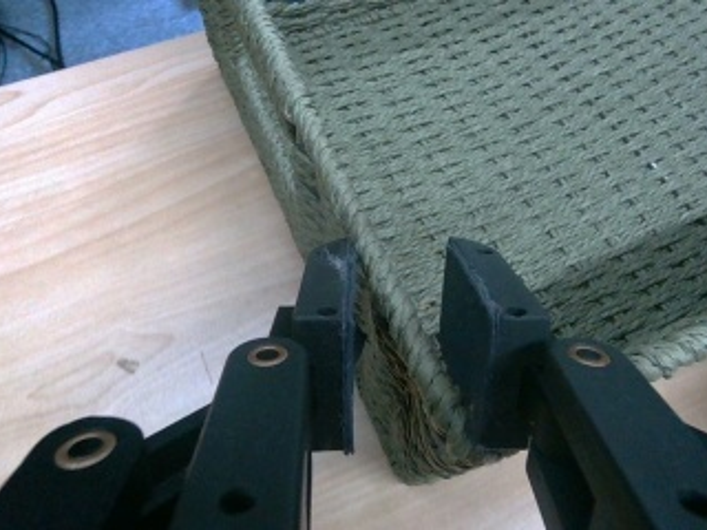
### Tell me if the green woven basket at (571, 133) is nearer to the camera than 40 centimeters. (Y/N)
Y

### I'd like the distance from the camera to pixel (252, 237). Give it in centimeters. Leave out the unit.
23.5

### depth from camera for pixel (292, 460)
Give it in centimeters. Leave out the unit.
5.4

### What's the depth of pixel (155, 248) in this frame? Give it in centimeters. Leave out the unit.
23.3

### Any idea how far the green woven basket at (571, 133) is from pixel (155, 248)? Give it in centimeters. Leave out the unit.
22.1

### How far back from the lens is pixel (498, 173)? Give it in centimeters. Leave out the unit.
24.0

